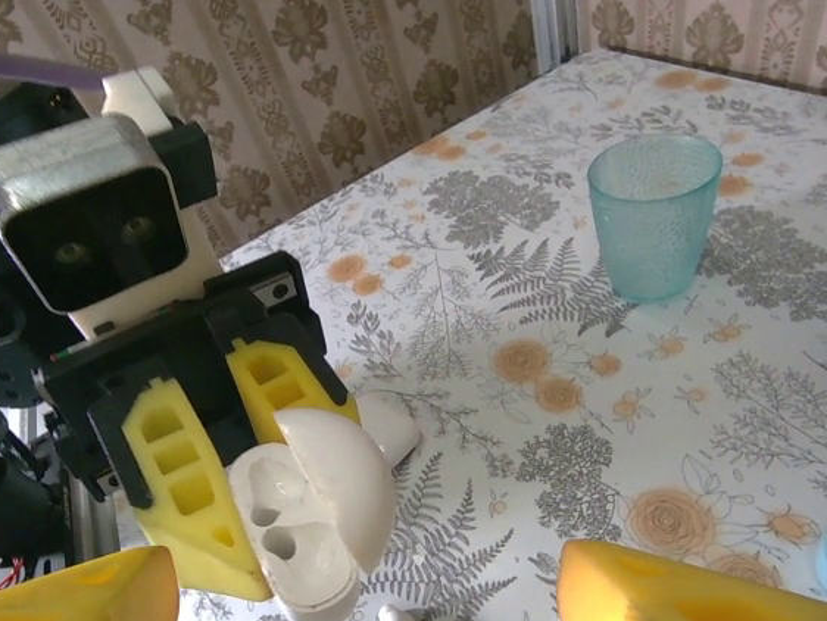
The white charging case at (x=315, y=496) is approximately 4 centimetres in width.
